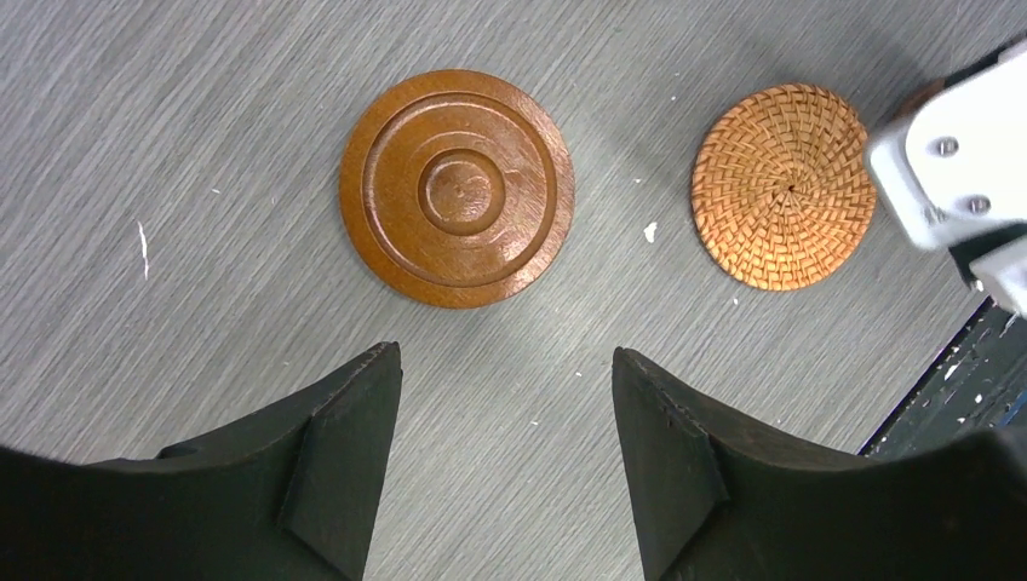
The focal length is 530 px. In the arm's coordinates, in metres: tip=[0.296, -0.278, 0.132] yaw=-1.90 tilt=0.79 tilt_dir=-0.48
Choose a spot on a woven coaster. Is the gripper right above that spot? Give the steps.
Woven coaster: pixel (782, 190)
Where the gripper would land: (475, 310)
Error right in the picture: about 0.162 m
Error up in the picture: about 0.061 m
Picture right, in the arm's axes = (cos(yaw), sin(yaw)) = (cos(-1.90), sin(-1.90)) = (-0.323, -0.946)
Picture up, in the arm's axes = (-sin(yaw), cos(yaw)) = (0.946, -0.323)
Move = error right * picture right + error up * picture up = 0.162 * (-0.323, -0.946) + 0.061 * (0.946, -0.323) = (0.005, -0.173) m
Target = tip + move = (0.296, -0.278) + (0.005, -0.173) = (0.301, -0.451) m
Distance to move = sqrt(0.005^2 + (-0.173)^2) = 0.173 m
Lined up (within 0.02 m)? 0.173 >= 0.02, so no
